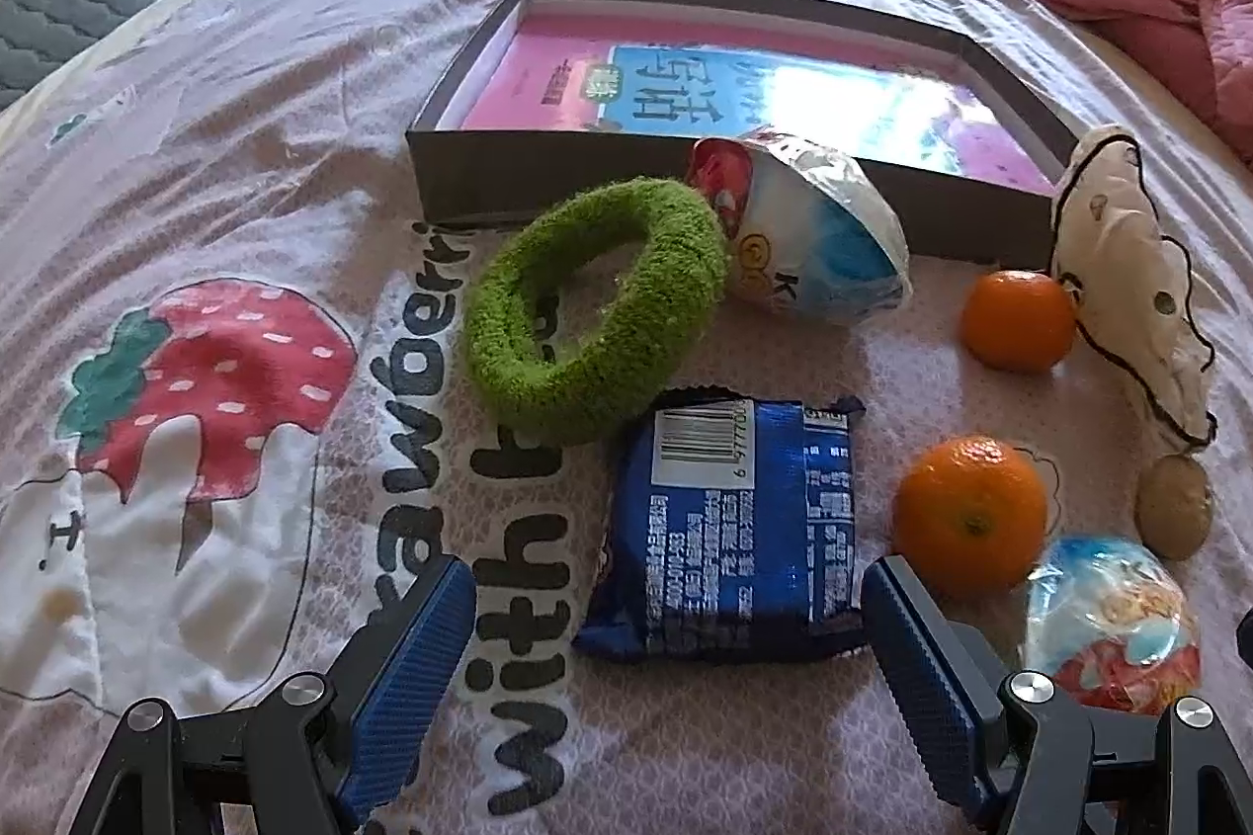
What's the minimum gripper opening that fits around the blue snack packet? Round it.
2 inches.
